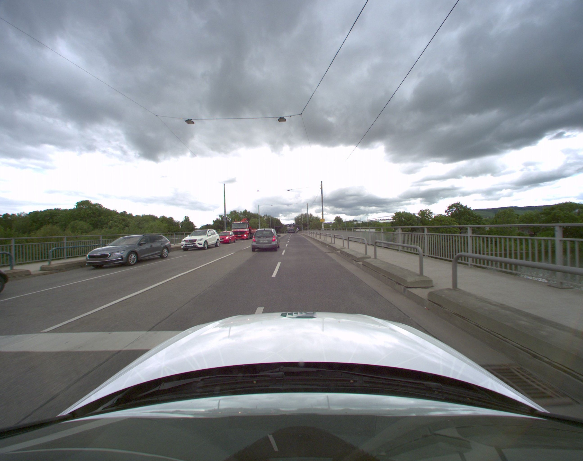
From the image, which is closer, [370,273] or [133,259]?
[370,273]

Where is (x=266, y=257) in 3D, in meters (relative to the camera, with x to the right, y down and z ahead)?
(-1.62, 1.54, 12.11)

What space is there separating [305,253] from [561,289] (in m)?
10.3

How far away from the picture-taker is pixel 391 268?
634cm

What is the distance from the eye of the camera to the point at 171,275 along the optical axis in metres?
7.36

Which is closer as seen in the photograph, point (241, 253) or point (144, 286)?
point (144, 286)

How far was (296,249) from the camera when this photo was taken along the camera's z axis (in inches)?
659

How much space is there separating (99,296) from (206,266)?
13.2ft

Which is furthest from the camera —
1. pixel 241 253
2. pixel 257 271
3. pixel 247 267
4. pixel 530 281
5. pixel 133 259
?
pixel 241 253

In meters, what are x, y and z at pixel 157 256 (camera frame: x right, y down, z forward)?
(-8.01, 1.57, 12.62)

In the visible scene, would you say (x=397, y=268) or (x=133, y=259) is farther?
(x=133, y=259)

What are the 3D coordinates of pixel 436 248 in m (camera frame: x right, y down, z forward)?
(5.52, 0.77, 8.58)

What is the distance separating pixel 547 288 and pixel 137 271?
491 inches

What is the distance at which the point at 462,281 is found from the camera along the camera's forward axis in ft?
17.9

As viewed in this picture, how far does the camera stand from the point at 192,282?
646cm

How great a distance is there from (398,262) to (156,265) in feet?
35.6

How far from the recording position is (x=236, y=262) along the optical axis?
10.2 m

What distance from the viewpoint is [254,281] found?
21.8 feet

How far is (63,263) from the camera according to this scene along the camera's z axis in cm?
997

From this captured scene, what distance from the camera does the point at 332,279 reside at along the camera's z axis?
678 cm

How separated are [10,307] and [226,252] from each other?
10.7 meters

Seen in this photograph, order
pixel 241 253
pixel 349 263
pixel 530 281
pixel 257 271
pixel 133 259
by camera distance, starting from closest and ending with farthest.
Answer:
1. pixel 530 281
2. pixel 257 271
3. pixel 349 263
4. pixel 133 259
5. pixel 241 253

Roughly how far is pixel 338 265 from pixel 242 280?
4.28 m
